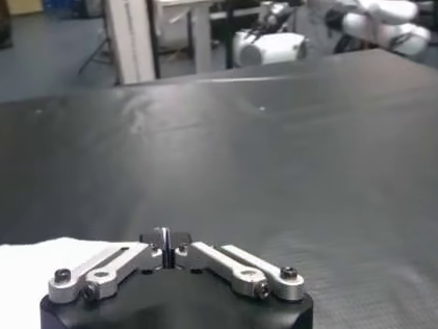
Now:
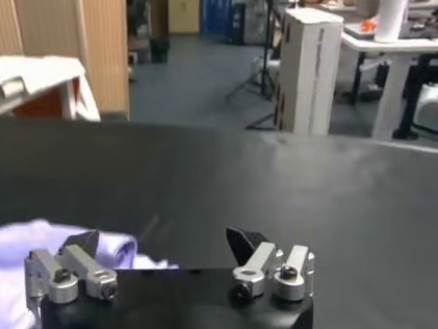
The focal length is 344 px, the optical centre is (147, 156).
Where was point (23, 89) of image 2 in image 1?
out of view
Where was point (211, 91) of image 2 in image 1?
[63, 68]
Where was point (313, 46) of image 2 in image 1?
[121, 5]
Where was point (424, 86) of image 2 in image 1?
[238, 33]
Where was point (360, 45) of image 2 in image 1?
[164, 0]
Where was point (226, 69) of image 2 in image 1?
[75, 44]
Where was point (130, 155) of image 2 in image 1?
out of view
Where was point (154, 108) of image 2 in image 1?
[5, 98]
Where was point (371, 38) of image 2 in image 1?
out of view
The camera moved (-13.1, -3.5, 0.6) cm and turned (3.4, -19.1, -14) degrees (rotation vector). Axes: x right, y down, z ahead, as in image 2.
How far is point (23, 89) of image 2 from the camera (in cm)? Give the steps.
Same point in image 1: out of view, so can't triangulate
Depth ≈ 95.7 cm
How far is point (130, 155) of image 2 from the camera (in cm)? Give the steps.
Same point in image 1: out of view, so can't triangulate
Depth ≈ 48.2 cm
